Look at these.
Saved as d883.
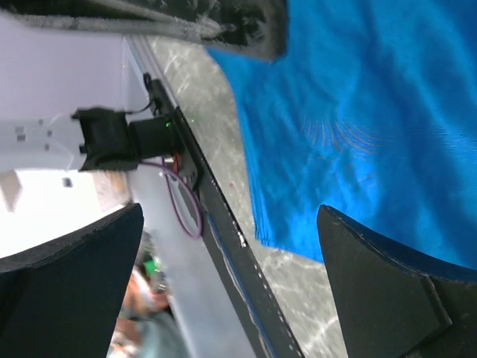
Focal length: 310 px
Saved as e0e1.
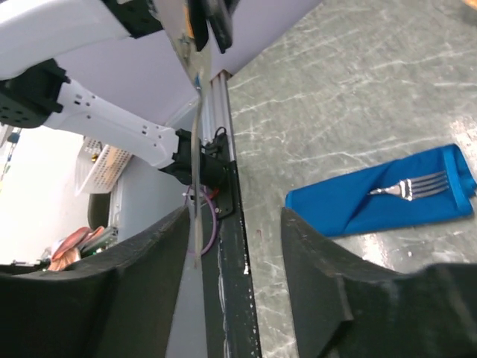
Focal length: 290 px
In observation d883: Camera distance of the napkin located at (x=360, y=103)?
7.7 inches
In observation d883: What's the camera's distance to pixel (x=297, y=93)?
9.4 inches
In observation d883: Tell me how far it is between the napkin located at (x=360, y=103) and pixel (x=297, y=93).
2.3 inches
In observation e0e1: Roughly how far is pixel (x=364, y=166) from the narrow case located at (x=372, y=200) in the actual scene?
2.3 inches
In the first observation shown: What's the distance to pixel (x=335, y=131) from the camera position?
8.5 inches
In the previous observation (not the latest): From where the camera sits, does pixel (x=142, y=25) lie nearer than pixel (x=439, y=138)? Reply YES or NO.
YES
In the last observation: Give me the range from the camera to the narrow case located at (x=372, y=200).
15.5 inches
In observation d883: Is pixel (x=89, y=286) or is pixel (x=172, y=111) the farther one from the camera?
pixel (x=172, y=111)
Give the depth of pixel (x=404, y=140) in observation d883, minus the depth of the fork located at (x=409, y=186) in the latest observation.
-7.7 inches
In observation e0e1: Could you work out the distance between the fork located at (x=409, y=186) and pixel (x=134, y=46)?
25.2 inches
